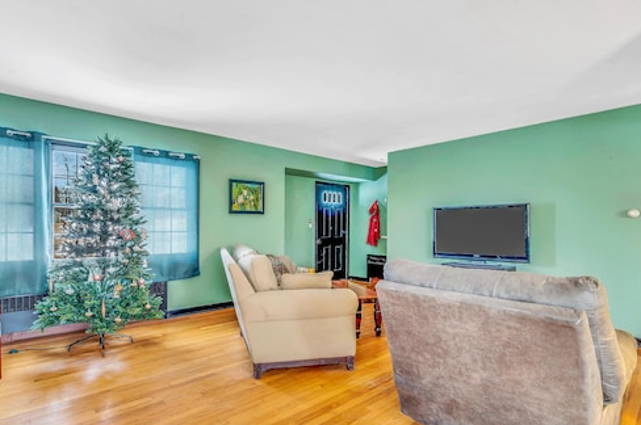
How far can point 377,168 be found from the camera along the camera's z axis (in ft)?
25.0

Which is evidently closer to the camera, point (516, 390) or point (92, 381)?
point (516, 390)

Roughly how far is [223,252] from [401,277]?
2.52 m

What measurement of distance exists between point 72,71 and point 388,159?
4.65 metres

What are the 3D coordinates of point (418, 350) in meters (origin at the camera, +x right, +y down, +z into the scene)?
(0.50, 0.72, 1.78)

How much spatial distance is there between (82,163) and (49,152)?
317 mm

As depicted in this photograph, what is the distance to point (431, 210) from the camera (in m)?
5.52

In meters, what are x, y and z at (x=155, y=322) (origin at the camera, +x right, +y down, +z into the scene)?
(-2.08, 1.38, 4.04)

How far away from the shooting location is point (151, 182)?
13.6ft

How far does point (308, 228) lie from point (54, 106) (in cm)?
449

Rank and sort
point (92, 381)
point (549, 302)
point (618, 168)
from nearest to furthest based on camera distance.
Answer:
1. point (549, 302)
2. point (92, 381)
3. point (618, 168)

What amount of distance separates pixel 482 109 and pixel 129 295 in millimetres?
4303

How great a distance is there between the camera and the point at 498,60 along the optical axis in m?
2.92

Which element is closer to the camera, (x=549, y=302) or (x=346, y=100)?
(x=549, y=302)

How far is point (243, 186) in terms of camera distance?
514 centimetres

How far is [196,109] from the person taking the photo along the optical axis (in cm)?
382

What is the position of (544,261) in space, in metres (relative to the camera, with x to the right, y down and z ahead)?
(2.74, 0.63, 4.47)

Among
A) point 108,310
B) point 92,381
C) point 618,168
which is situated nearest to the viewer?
point 92,381

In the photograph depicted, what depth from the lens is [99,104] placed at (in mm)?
3582

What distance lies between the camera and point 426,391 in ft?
6.02

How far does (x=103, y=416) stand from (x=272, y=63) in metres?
2.80

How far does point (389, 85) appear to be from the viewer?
3.36m

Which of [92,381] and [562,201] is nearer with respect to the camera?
[92,381]
